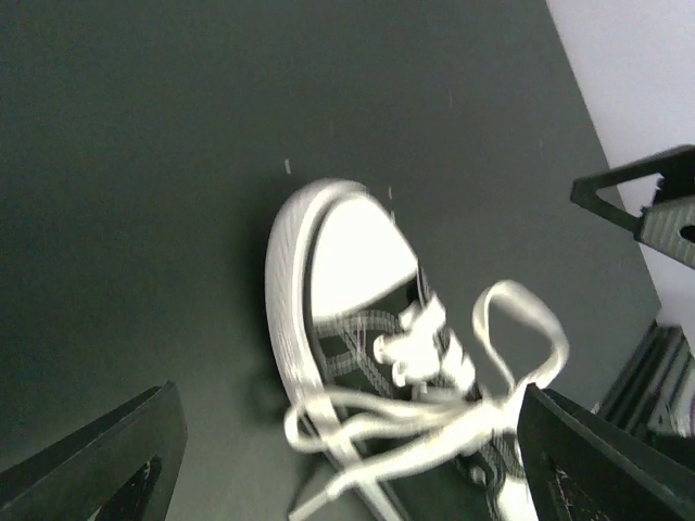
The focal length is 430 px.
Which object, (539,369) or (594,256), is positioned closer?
(539,369)

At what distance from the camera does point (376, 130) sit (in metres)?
0.29

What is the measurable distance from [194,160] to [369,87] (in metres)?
0.15

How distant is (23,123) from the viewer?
156 mm

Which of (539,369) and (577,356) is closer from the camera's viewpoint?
(539,369)

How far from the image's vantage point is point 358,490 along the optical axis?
204 millimetres

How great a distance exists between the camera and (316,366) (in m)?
0.18

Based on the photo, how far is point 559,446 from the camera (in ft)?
0.25

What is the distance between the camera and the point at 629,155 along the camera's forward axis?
633 mm

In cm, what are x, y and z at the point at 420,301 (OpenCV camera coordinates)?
(3.5, 1.8, 20.5)

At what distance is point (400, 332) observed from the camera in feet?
0.65

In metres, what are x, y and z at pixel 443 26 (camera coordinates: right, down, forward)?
(0.088, -0.219, 0.390)

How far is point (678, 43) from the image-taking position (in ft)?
1.87

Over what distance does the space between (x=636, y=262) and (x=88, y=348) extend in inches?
26.23

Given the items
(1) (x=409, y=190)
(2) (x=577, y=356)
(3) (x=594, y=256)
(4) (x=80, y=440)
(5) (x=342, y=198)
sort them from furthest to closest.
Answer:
1. (3) (x=594, y=256)
2. (2) (x=577, y=356)
3. (1) (x=409, y=190)
4. (5) (x=342, y=198)
5. (4) (x=80, y=440)

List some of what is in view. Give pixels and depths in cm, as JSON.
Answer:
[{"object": "shoe", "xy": [348, 262], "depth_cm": 18.9}]

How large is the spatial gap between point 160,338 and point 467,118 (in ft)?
1.03

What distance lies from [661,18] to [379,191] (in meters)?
0.58
